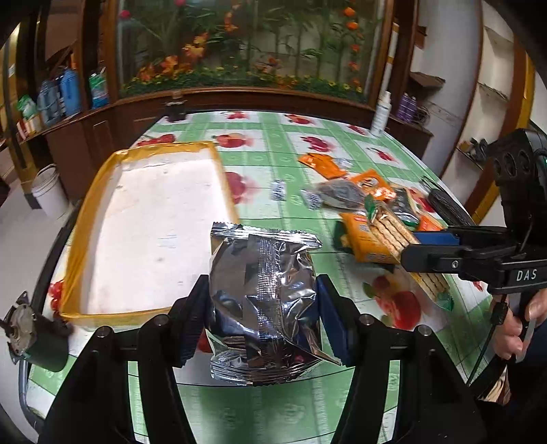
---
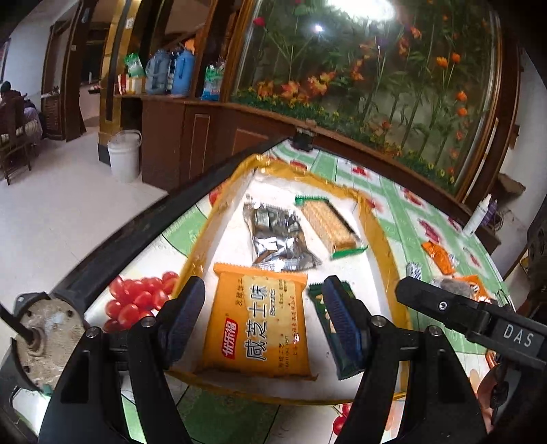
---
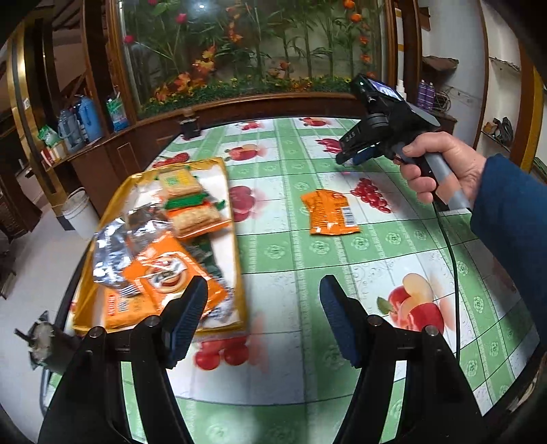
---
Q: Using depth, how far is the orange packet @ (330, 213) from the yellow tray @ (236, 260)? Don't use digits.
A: fourteen centimetres
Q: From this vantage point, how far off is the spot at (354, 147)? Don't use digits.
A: twenty-six centimetres
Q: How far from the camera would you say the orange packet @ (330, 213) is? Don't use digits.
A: twenty-six centimetres
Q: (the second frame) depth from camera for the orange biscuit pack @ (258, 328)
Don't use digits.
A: thirteen centimetres
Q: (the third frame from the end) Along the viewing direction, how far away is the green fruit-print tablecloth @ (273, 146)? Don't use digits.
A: forty-four centimetres
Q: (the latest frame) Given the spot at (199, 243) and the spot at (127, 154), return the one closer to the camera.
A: the spot at (199, 243)
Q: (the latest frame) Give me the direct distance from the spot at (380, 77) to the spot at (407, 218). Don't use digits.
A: one hundred forty-two centimetres
